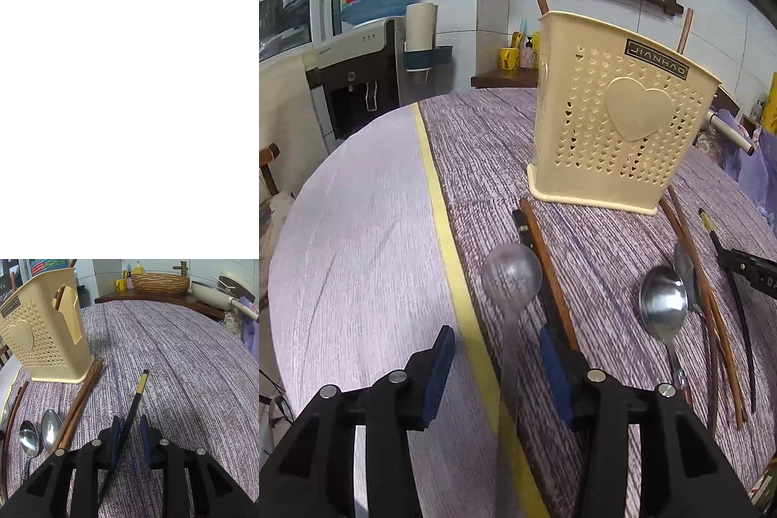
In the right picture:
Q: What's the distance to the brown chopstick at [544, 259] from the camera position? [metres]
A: 0.162 metres.
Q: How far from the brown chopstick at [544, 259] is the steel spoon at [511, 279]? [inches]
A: 1.4 inches.
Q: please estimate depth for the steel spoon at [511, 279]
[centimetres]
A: 13.8 centimetres.
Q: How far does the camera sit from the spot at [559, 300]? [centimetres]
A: 14.5 centimetres.
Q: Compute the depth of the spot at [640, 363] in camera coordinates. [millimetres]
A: 124 millimetres.
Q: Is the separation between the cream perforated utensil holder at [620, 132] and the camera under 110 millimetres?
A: No.
